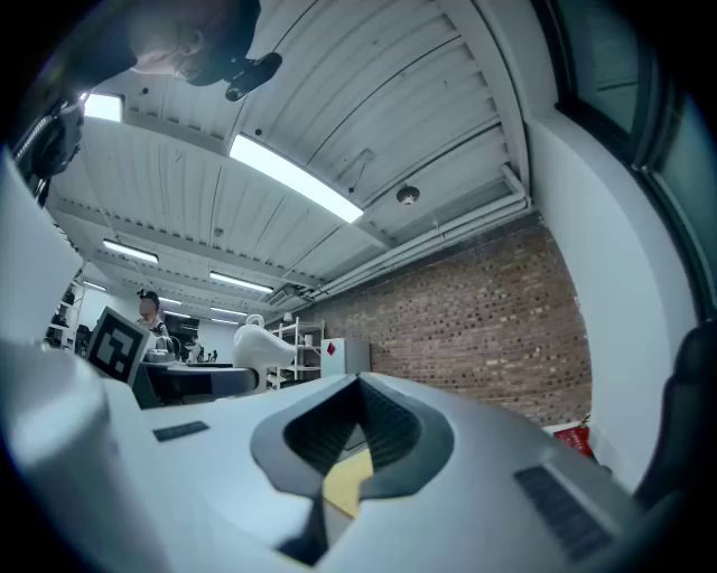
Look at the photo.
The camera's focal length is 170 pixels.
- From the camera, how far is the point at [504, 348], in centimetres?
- 130.5cm
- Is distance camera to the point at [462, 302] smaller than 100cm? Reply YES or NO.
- NO
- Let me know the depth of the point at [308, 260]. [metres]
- 2.759m
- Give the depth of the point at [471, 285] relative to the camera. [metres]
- 1.686m
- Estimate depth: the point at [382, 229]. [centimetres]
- 217.5cm
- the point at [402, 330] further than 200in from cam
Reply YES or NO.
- NO
